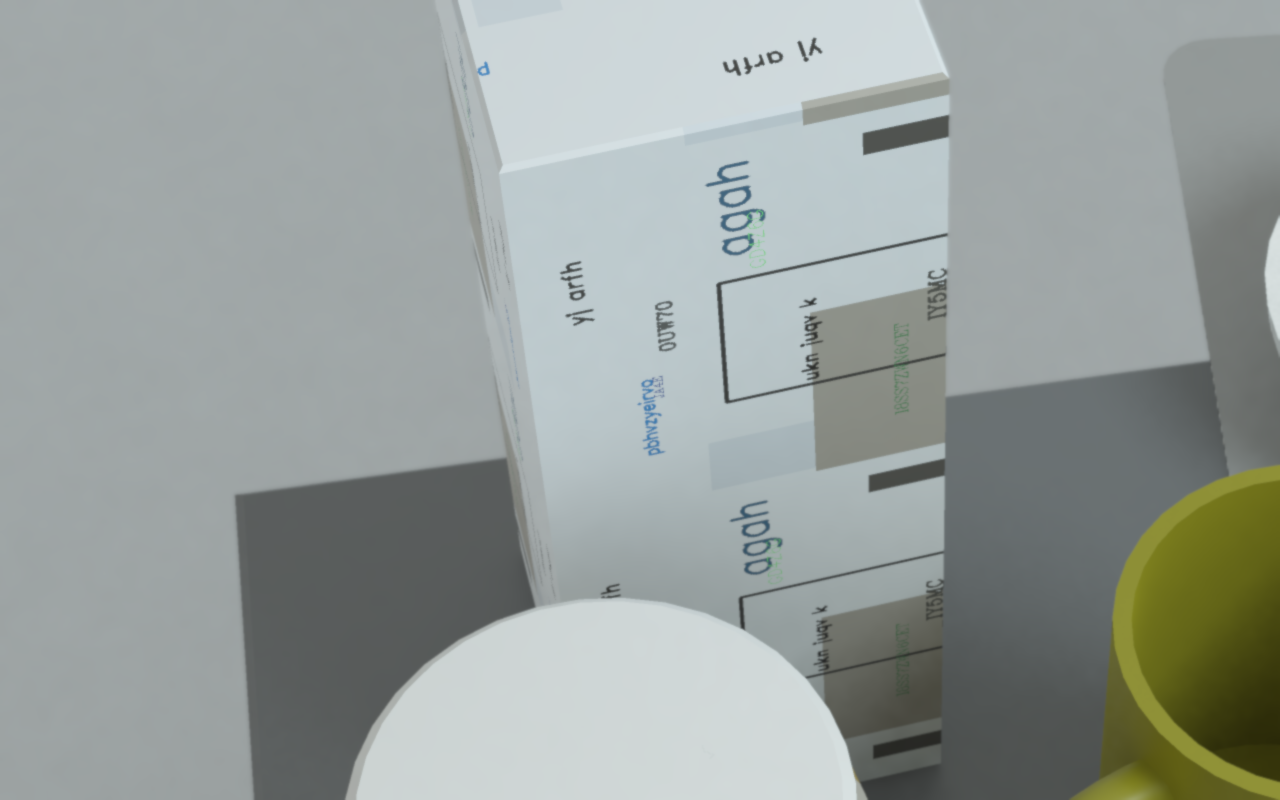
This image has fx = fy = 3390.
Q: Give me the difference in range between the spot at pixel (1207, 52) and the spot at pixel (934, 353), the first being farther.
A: Approximately 20.1 centimetres.
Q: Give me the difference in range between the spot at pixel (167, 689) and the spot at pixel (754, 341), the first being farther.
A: Approximately 125.7 centimetres.
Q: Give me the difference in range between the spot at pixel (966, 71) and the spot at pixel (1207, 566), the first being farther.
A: Approximately 144.0 centimetres.
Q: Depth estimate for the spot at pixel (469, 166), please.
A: Approximately 54.6 centimetres.
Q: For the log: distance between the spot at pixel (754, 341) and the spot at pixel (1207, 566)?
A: Approximately 10.0 centimetres.
